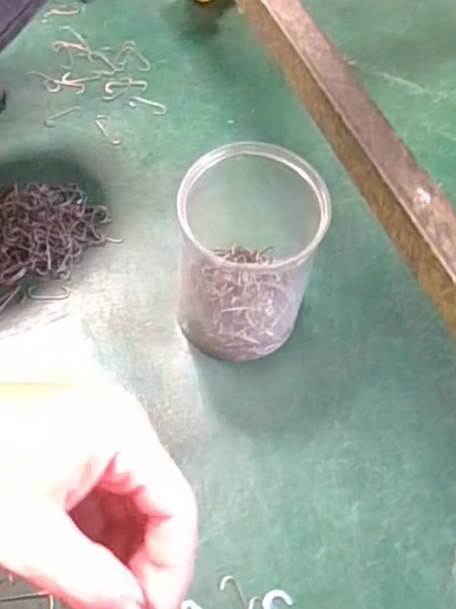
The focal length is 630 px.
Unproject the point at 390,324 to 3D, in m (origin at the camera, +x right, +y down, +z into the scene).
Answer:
(0.135, 0.017, 0.532)

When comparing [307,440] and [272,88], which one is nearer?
[307,440]

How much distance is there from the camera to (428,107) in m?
0.70

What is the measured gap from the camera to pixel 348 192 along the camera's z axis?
60.5cm

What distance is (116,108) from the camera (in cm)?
65.7

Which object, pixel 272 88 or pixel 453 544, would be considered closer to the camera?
pixel 453 544

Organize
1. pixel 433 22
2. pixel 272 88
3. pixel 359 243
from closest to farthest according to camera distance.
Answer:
pixel 359 243, pixel 272 88, pixel 433 22

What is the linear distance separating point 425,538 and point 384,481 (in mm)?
44

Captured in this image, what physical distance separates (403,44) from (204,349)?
19.09 inches

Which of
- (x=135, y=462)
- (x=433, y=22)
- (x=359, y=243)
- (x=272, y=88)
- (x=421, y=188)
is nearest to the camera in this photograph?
(x=135, y=462)

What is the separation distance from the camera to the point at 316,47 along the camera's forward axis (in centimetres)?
46.0

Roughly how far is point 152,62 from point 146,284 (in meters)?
0.31

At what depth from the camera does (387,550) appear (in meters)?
0.43

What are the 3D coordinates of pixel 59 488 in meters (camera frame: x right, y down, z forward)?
(-0.055, 0.060, 0.204)

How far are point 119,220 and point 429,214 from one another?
29.2 centimetres

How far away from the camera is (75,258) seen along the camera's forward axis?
54.0cm

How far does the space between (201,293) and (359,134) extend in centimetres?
16.8

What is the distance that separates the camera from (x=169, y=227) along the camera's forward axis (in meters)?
0.57

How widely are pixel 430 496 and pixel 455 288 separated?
6.81 inches

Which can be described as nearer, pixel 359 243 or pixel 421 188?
pixel 421 188

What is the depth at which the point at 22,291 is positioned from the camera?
0.52 metres

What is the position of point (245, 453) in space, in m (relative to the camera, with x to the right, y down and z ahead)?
(0.013, 0.107, 0.459)

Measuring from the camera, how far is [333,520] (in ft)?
1.44
